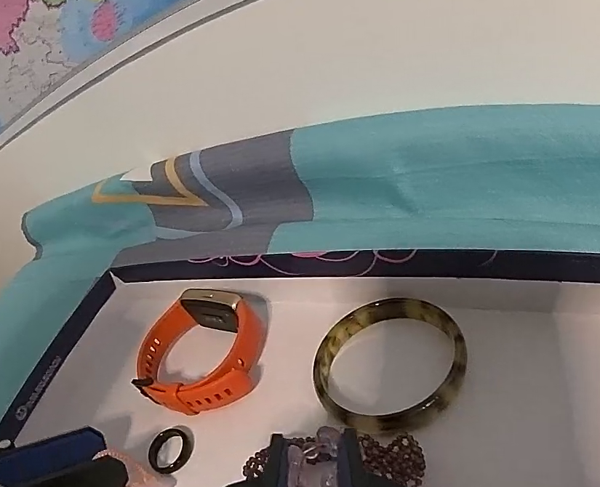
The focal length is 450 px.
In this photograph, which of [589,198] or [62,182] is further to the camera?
[62,182]

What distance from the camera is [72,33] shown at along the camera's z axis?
12.15 inches

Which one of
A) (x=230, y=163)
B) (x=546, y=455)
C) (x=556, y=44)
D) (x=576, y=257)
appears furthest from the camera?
(x=230, y=163)

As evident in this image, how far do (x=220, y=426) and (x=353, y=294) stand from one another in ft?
0.274

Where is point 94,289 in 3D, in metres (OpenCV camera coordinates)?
(-0.135, 0.026, 0.271)

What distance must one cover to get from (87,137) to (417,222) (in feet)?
1.042

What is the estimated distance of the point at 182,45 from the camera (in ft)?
0.939

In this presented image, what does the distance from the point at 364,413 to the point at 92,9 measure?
0.338 metres

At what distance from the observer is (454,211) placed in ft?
0.822

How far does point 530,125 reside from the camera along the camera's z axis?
209 millimetres

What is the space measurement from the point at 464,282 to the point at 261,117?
0.634ft

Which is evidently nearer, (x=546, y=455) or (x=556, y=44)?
(x=546, y=455)

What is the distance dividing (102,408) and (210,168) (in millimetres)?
187

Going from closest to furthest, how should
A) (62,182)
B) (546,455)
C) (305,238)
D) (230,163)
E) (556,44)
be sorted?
1. (546,455)
2. (556,44)
3. (305,238)
4. (230,163)
5. (62,182)

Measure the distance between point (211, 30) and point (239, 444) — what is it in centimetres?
25.1

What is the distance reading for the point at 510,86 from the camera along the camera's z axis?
0.215m

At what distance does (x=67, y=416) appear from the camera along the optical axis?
0.216m

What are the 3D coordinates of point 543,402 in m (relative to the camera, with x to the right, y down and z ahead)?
(0.086, 0.052, 0.132)

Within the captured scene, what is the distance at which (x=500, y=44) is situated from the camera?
0.204 m

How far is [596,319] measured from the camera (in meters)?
0.146

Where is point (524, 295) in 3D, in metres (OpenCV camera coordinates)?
(0.089, 0.017, 0.160)

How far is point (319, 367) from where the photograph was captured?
0.174 metres

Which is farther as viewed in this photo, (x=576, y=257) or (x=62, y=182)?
(x=62, y=182)
